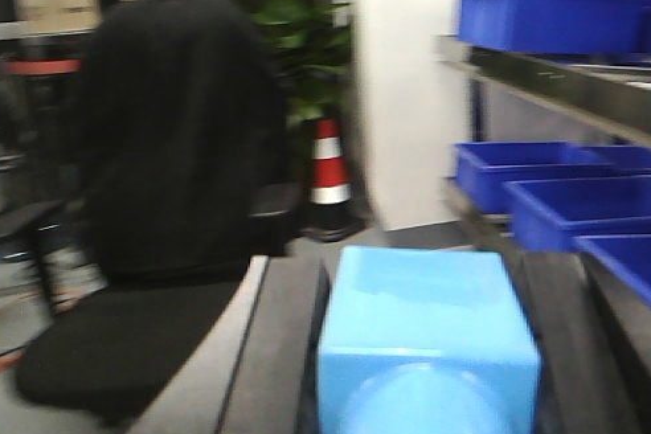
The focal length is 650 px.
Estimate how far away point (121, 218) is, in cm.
132.4
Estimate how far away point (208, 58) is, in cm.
132.1
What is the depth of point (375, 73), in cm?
228.9
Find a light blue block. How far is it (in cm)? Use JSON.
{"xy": [429, 365], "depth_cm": 8.5}
